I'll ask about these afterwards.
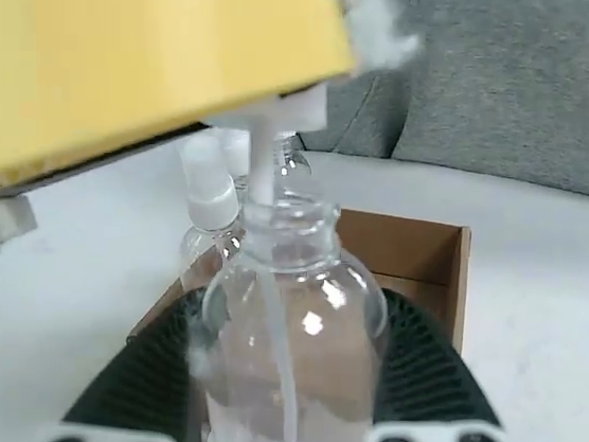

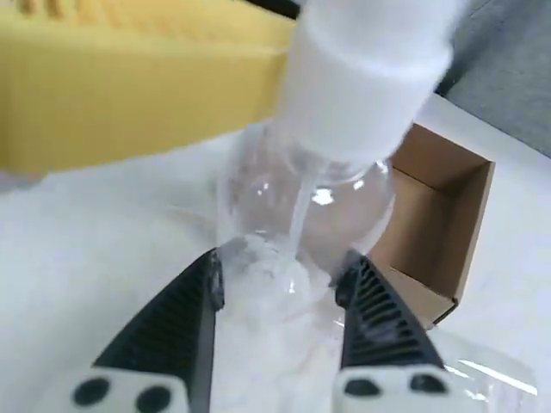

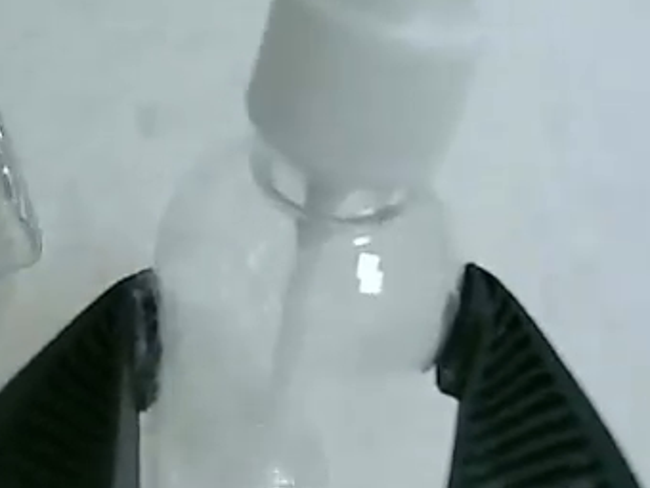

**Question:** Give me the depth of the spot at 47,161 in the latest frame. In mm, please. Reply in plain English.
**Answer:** Estimated at 220 millimetres.

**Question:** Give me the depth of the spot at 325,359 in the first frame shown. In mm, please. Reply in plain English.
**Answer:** Around 99 millimetres.

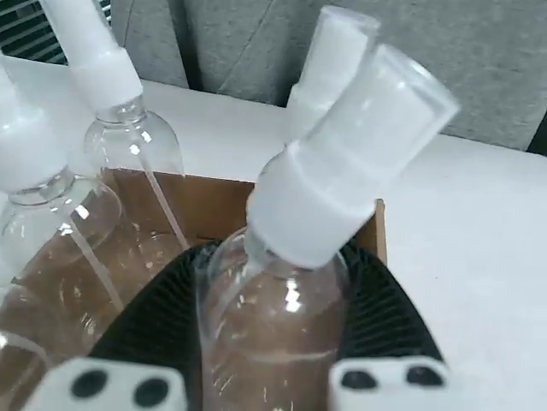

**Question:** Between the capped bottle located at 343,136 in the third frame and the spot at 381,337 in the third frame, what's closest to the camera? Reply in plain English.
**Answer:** Looks like the capped bottle located at 343,136 in the third frame.

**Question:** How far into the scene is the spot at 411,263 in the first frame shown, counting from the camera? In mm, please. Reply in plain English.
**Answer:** Depth: 356 millimetres.

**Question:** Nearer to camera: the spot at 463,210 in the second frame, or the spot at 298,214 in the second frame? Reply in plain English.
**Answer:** The spot at 298,214 in the second frame sits closer.

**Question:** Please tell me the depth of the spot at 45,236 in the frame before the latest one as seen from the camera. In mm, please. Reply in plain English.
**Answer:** 210 millimetres or so.

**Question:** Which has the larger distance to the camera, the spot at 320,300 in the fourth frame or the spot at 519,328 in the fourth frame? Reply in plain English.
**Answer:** I think the spot at 519,328 in the fourth frame.

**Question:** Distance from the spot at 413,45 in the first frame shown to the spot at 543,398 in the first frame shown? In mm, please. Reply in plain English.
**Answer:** approx 314 millimetres

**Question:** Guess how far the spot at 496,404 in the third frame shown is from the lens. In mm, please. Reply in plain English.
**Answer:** 108 millimetres or so.

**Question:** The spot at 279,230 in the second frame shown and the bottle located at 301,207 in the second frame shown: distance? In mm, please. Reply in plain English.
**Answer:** Around 12 millimetres.

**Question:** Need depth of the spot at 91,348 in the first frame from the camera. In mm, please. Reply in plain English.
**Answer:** The spot at 91,348 in the first frame sits about 302 millimetres away.

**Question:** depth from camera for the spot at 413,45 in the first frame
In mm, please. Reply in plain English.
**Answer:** Approximately 440 millimetres.

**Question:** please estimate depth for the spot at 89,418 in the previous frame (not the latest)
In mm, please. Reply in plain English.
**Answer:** Roughly 102 millimetres.

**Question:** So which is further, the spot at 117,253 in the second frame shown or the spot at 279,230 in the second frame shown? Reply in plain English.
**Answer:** I think the spot at 117,253 in the second frame shown.

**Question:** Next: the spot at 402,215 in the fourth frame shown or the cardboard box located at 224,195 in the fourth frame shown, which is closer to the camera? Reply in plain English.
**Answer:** The cardboard box located at 224,195 in the fourth frame shown is in front.

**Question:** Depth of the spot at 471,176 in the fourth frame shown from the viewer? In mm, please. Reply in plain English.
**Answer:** It's 383 millimetres away.

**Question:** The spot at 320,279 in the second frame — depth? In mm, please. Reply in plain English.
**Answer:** The camera is 128 millimetres from the spot at 320,279 in the second frame.

